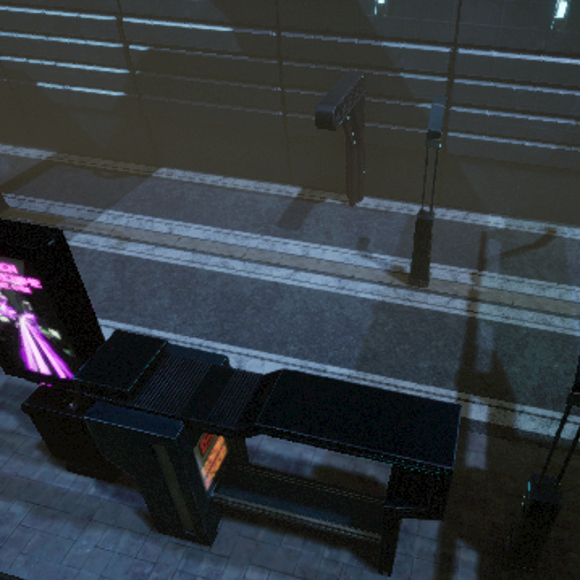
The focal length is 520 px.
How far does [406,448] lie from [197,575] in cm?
519

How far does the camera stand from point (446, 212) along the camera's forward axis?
61.5 ft

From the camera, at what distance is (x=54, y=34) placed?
20.6 m

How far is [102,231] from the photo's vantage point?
19.2 m

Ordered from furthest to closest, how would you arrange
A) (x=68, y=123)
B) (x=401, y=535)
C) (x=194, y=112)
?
(x=68, y=123) → (x=194, y=112) → (x=401, y=535)

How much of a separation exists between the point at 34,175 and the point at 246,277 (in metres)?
11.6

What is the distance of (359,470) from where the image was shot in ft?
37.3

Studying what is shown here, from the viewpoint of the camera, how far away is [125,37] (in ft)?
64.4

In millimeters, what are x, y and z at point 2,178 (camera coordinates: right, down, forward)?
(-11274, -4615, 22753)

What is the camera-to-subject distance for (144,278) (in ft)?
56.0

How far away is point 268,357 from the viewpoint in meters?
14.1

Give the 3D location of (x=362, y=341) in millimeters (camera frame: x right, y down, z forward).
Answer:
(2061, 1379, 14174)

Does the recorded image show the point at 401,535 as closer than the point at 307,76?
Yes

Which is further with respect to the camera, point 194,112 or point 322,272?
point 194,112

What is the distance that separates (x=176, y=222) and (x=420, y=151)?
9.19 metres

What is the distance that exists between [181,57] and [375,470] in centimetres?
1564

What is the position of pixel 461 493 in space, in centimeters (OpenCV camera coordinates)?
(361, 421, 1069)

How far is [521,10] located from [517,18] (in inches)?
9.3

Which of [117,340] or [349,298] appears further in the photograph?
[349,298]

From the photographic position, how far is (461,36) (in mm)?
15026

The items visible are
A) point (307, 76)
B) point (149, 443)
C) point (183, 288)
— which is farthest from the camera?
point (307, 76)

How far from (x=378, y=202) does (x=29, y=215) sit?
499 inches

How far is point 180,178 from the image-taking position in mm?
21967
